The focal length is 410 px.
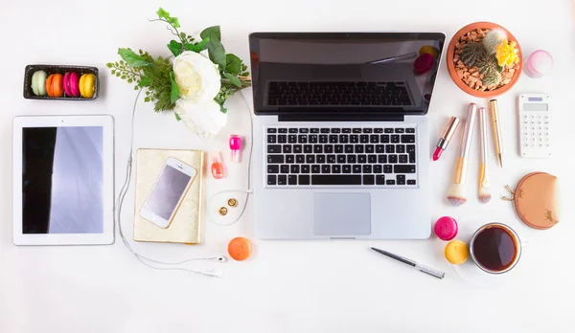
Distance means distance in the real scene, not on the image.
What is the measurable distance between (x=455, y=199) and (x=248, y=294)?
1.68 feet

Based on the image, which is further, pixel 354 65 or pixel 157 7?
pixel 157 7

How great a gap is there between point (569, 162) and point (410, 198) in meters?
0.38

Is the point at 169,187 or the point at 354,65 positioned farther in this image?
the point at 169,187

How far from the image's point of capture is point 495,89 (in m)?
0.93

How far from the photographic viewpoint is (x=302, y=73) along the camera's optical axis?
815 mm

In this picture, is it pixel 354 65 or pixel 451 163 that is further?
pixel 451 163

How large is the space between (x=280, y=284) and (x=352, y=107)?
43 cm

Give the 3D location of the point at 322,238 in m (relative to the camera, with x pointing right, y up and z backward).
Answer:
(0.08, -0.16, -0.92)

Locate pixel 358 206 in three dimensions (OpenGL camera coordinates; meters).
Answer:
(0.16, -0.09, -0.92)

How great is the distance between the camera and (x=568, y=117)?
0.95 meters

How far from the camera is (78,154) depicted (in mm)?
962

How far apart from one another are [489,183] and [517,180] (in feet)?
0.23

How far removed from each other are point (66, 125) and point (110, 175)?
0.15m

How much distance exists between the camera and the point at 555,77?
0.96 meters

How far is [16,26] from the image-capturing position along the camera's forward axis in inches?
38.8

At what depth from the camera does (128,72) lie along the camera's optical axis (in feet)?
3.02

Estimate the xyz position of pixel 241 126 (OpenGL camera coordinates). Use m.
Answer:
(-0.11, 0.09, -0.96)

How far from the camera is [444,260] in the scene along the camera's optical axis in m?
0.93

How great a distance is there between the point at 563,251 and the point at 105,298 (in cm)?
104

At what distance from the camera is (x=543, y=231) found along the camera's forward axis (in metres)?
0.93
